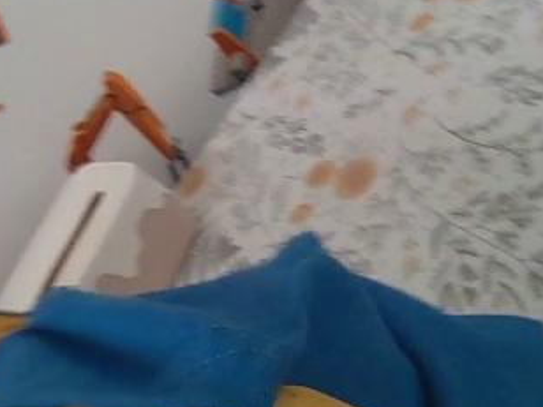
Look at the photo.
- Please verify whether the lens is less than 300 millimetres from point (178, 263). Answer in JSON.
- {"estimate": false}
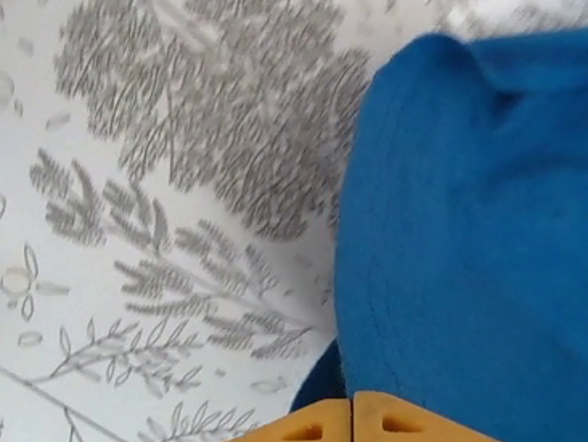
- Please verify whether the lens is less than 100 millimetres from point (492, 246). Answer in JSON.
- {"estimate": false}
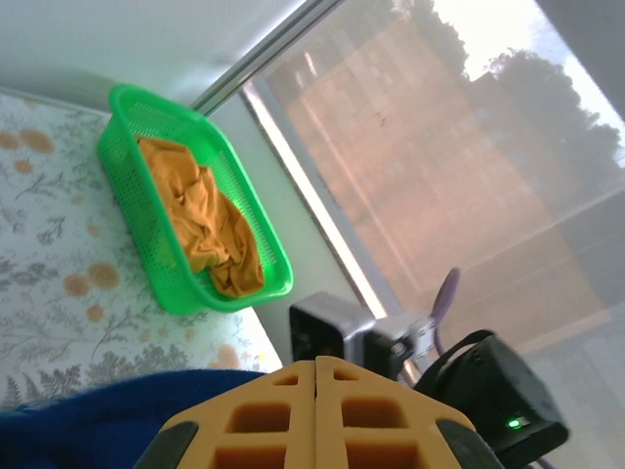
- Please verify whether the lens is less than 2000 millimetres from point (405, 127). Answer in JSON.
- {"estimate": true}
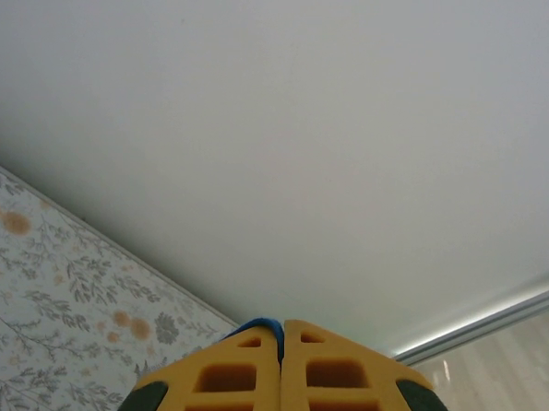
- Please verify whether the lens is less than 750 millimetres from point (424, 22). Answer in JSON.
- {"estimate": true}
